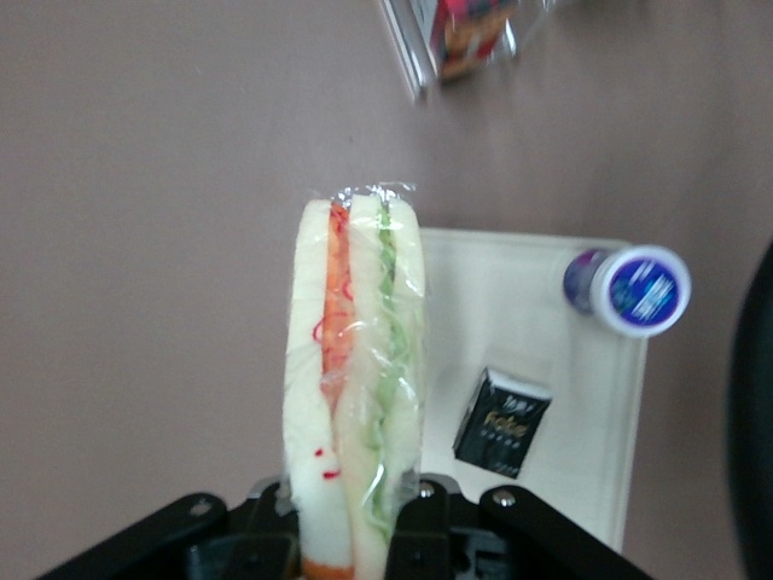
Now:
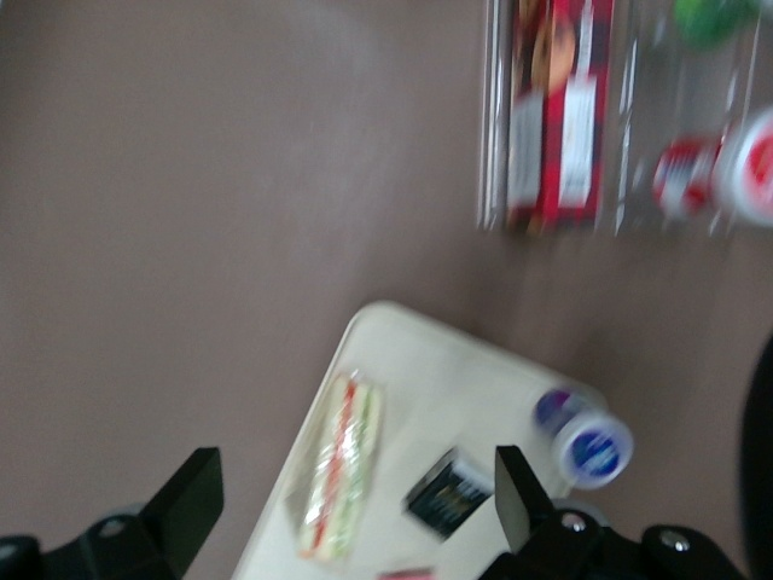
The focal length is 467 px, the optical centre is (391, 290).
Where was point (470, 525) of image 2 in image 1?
[544, 451]
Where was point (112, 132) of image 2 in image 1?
[7, 158]
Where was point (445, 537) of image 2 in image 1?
[514, 471]
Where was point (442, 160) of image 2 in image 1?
[348, 47]
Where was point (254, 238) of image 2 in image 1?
[185, 212]
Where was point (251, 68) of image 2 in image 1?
[117, 35]
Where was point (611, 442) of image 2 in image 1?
[660, 270]
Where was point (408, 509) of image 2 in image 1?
[457, 456]
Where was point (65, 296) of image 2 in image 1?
[23, 347]
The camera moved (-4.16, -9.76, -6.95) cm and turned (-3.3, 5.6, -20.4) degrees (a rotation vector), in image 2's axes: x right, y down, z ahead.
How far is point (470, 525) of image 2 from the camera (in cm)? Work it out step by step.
In image 1: (544, 451)
Lens distortion: small
Without the rotation = (544, 451) rotated by (3.3, -5.6, 20.4) degrees = (436, 452)
Disparity in y = 452 − 525 = -73 px
Pixels from centre = 452 − 290 = 162 px
Depth = (focal length × move down − pixels from centre × move ahead) / disparity = (467 × (-9.76) − 162 × (-6.95)) / (-73) = (-4557.92 − (-1125.9)) / (-73) = -3432.02 / (-73) = 47.0 cm
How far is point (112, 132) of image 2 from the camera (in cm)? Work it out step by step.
In image 1: (7, 158)
Lens distortion: small
Without the rotation = (7, 158) rotated by (3.3, -5.6, 20.4) degrees = (-2, -34)
Disparity in y = -34 − 132 = -166 px
Pixels from centre = -34 − 290 = -324 px
Depth = (focal length × move down − pixels from centre × move ahead) / disparity = (467 × (-9.76) − (-324) × (-6.95)) / (-166) = (-4557.92 − 2251.8) / (-166) = -6809.72 / (-166) = 41.0 cm
